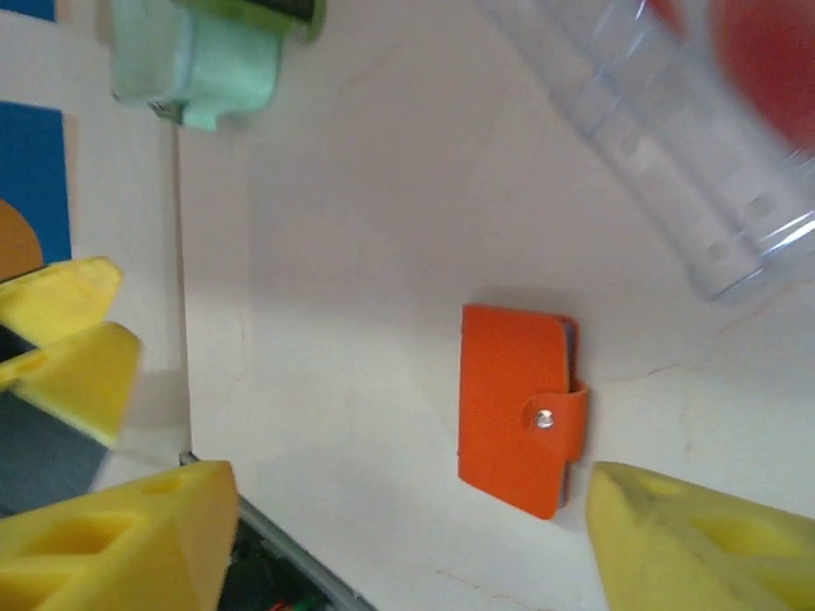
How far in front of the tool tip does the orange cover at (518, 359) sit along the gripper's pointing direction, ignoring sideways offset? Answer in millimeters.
about 150 mm

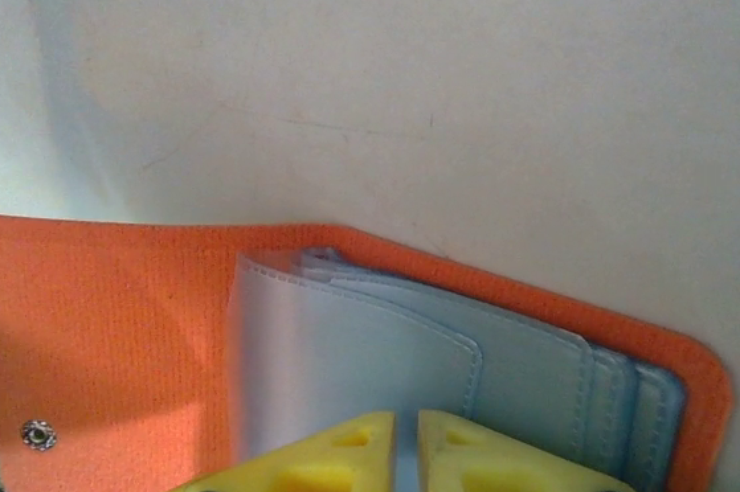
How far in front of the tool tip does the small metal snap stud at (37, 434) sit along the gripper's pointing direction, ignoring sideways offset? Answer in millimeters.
about 28 mm

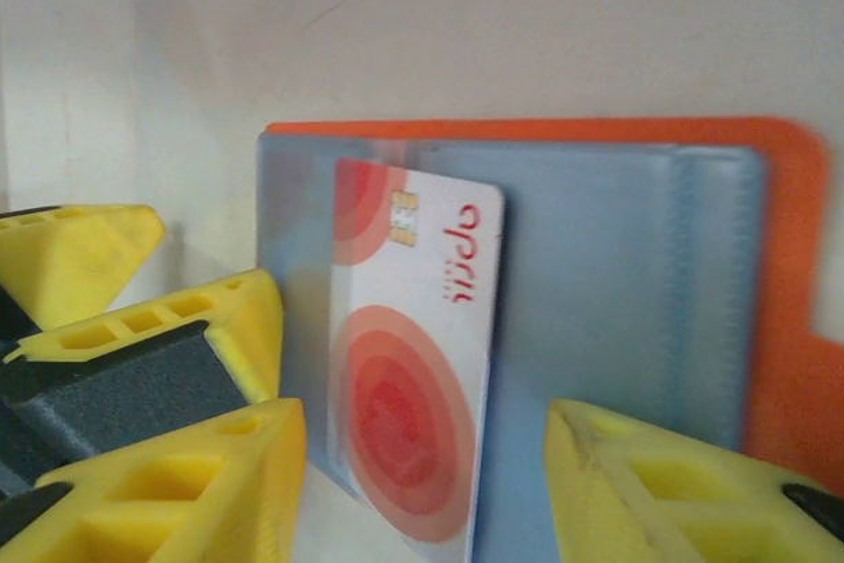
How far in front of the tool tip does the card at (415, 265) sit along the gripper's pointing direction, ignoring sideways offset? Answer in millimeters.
about 35 mm

